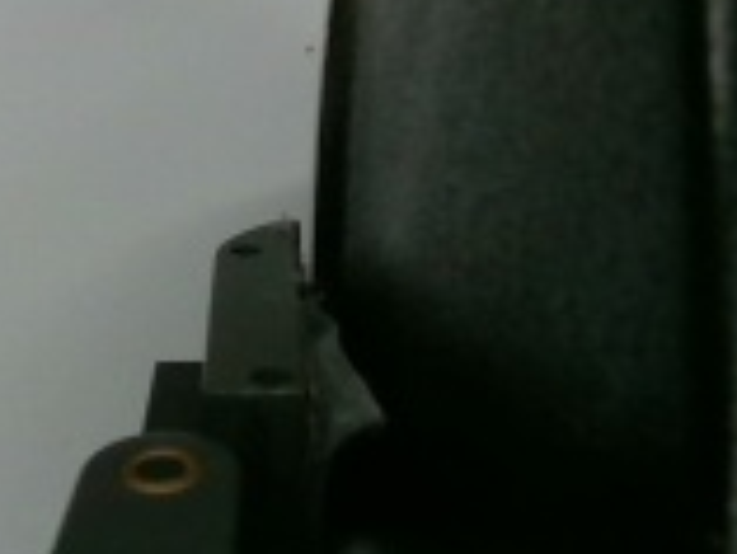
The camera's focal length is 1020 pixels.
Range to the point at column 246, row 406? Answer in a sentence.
The point at column 246, row 406 is at a depth of 8.6 cm.
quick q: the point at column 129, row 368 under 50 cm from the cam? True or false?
True.
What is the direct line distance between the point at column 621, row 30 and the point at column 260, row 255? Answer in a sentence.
Measured point to point, the point at column 621, row 30 and the point at column 260, row 255 are 8.2 cm apart.
